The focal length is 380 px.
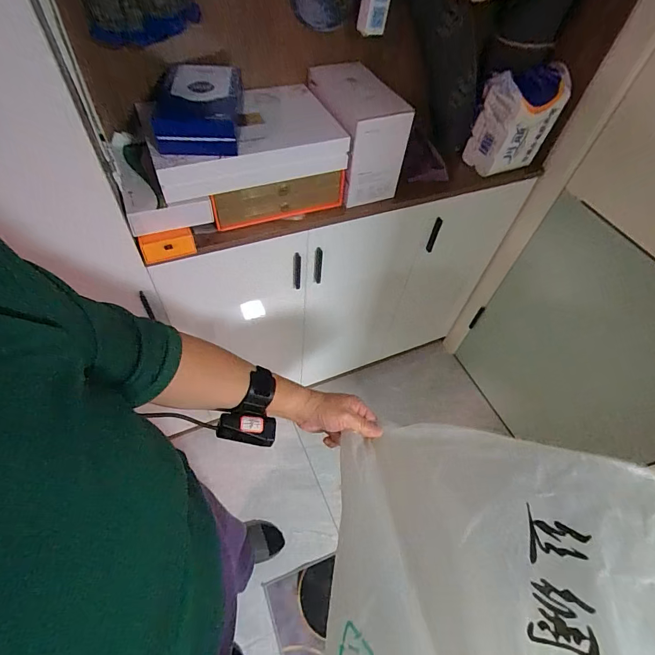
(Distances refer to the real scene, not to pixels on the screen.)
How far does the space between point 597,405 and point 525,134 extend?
97.4cm

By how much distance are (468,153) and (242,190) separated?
618 mm

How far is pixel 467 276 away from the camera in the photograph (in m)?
1.334

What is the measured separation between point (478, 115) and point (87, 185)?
87.3 cm

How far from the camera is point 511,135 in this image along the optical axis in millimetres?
888

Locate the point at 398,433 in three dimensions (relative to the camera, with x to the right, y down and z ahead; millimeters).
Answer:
(93, 138, 500)

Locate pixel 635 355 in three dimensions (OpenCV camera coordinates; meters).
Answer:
(0.992, 0.091, 1.231)

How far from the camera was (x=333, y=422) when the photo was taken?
50.6 centimetres

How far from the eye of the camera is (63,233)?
0.693 m

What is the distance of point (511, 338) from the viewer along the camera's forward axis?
4.787ft

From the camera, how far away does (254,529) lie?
1.244m

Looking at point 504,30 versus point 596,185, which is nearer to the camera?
point 504,30

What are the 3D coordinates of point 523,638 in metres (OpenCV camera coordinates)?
(0.159, 0.252, 0.310)

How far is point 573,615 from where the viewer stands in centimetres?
31.7

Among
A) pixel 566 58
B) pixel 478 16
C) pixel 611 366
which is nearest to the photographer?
pixel 478 16

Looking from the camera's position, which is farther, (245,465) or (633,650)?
(245,465)

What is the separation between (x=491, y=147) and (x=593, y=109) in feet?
0.813

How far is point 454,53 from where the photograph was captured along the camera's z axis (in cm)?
83.8

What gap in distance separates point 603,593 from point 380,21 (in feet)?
3.089

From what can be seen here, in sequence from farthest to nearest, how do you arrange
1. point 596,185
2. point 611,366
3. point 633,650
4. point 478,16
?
point 611,366
point 596,185
point 478,16
point 633,650

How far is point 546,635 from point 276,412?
1.114 ft

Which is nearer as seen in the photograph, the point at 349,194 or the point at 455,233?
the point at 349,194

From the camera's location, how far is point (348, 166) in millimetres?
791
